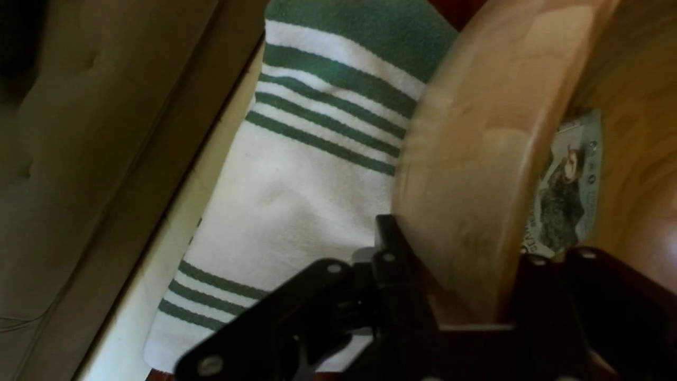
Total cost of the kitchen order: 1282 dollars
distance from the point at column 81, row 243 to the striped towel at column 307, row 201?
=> 44.0 cm
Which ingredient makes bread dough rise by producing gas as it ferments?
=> Yeast
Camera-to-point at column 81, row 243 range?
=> 50.6 cm
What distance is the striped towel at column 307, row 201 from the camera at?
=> 21.0 cm
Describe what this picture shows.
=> A robot gripper is at the edge of a wooden bowl with a small packet inside, next to a white and green striped towel.
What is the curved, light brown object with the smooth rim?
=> A wooden bowl
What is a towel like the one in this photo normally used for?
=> It is used for drying or wiping things.
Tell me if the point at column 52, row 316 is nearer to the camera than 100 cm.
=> yes
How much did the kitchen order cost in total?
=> 1282 dollars
